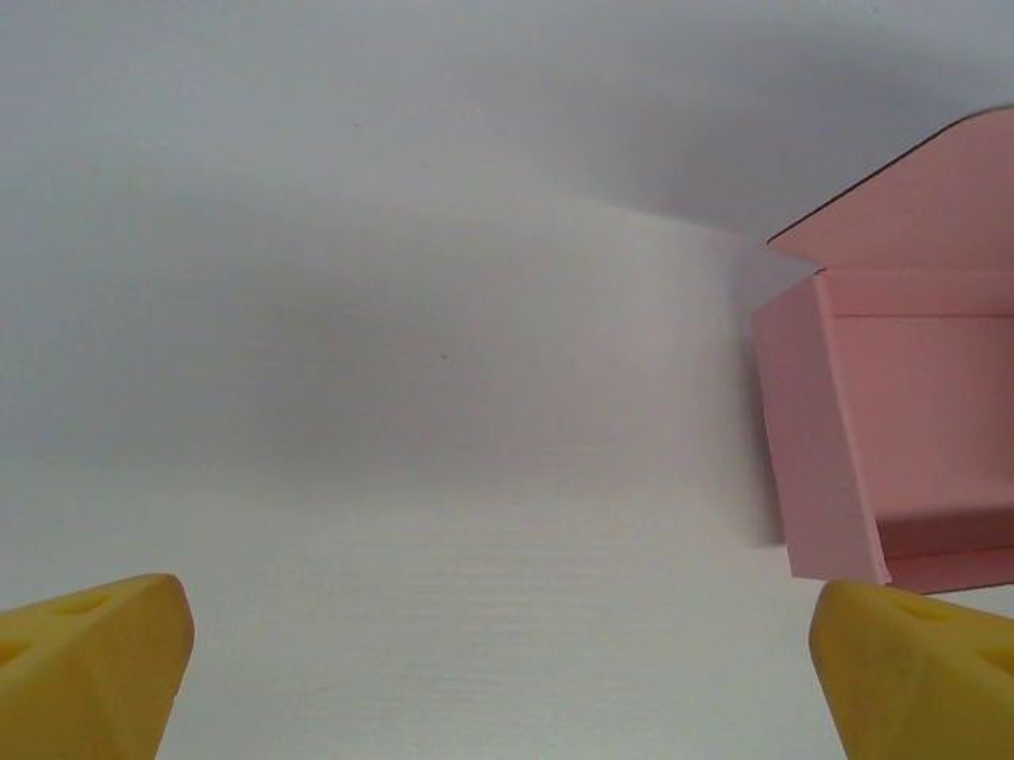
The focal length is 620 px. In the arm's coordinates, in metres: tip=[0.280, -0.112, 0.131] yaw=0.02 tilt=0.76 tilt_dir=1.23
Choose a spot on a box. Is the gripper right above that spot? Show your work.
Box: at (886, 426)
Spot straight below the gripper: (398, 569)
Offset right in the image ≈ 0.196 m
Offset up in the image ≈ 0.055 m
Image right, in the arm's axes = (cos(yaw), sin(yaw)) = (cos(0.02), sin(0.02)) = (1.000, 0.020)
Image up, in the arm's axes = (-sin(yaw), cos(yaw)) = (-0.020, 1.000)
Move = offset right · image right + offset up · image up = 0.196 · (1.000, 0.020) + 0.055 · (-0.020, 1.000) = (0.195, 0.059) m
New position = tip + move = (0.280, -0.112) + (0.195, 0.059) = (0.475, -0.053) m
Length of the move = √(0.195² + 0.059²) = 0.204 m
Lined up (within 0.02 m)? 0.204 ≥ 0.02, so no
